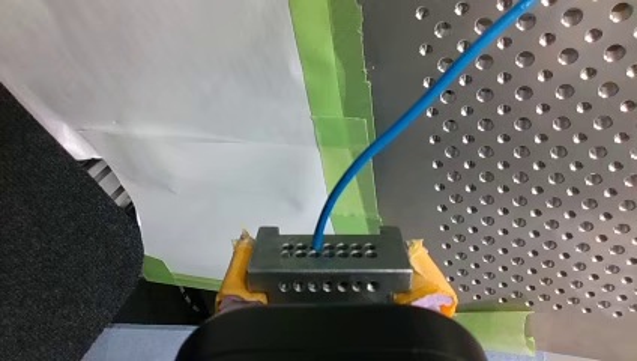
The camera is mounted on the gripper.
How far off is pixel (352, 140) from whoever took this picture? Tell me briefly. The image puts pixel (352, 140) at a depth of 12.3 inches.
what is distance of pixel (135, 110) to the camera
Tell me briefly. The camera sees pixel (135, 110) at a depth of 15.3 inches.
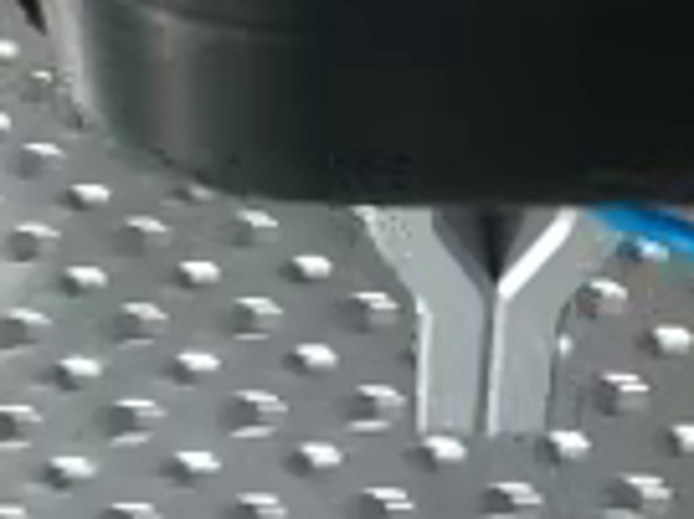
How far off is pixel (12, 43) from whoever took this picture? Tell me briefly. The image puts pixel (12, 43) at a depth of 12.4 inches.
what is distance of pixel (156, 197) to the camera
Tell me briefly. The camera sees pixel (156, 197) at a depth of 11.3 inches.
